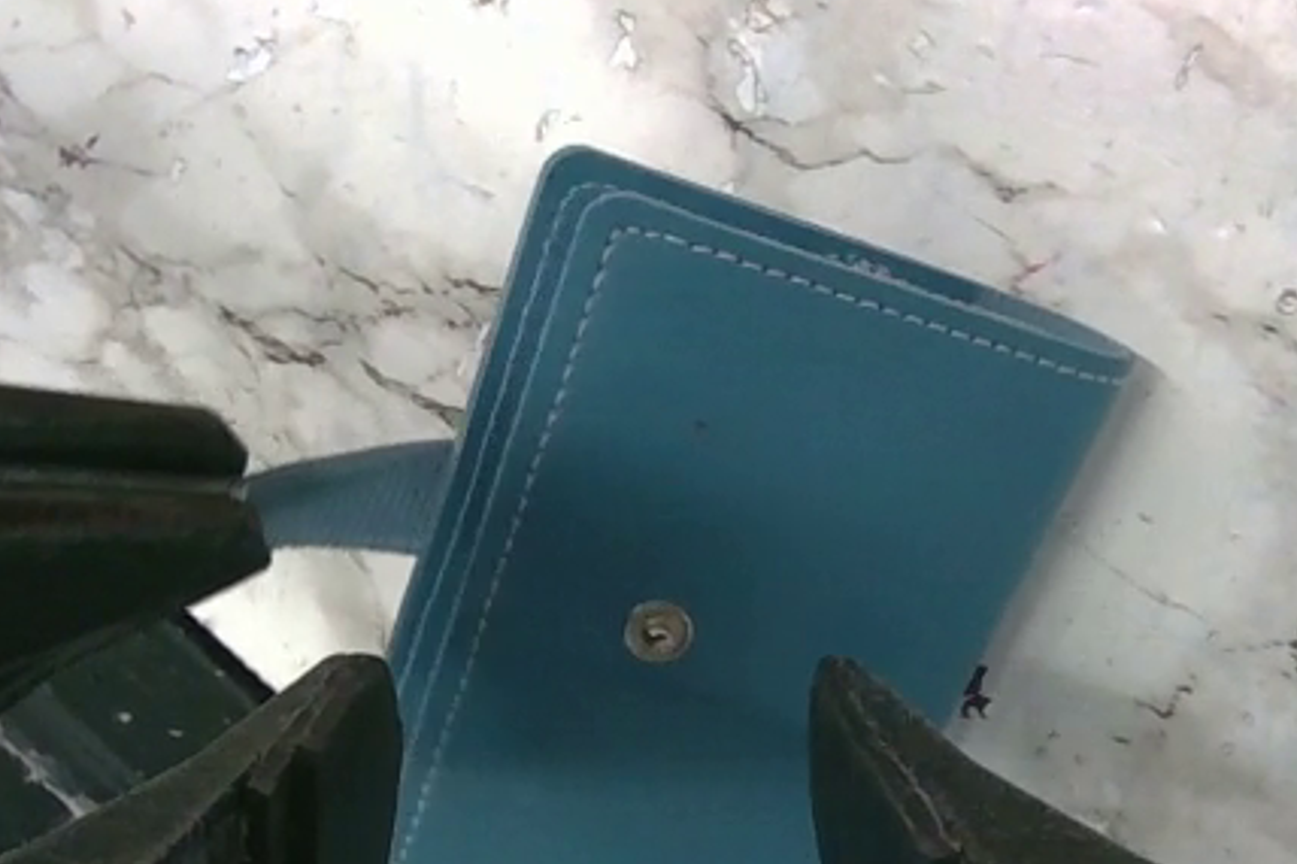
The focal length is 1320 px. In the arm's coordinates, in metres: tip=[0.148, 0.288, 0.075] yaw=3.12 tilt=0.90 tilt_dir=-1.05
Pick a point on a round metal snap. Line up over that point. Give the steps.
Round metal snap: at (659, 622)
Spot straight below the gripper: (702, 644)
Offset right in the picture ≈ -0.005 m
Offset up in the picture ≈ 0.003 m
Picture right, in the arm's axes = (cos(yaw), sin(yaw)) = (cos(3.12), sin(3.12)) = (-1.000, 0.022)
Picture up, in the arm's axes = (-sin(yaw), cos(yaw)) = (-0.022, -1.000)
Move = offset right × picture right + offset up × picture up = -0.005 × (-1.000, 0.022) + 0.003 × (-0.022, -1.000) = (0.005, -0.003) m
Goal = tip + move = (0.148, 0.288) + (0.005, -0.003) = (0.153, 0.285) m
Length of the move = √(0.005² + (-0.003)²) = 0.006 m
Lined up to begin with (within 0.02 m)? 0.006 < 0.02, so yes
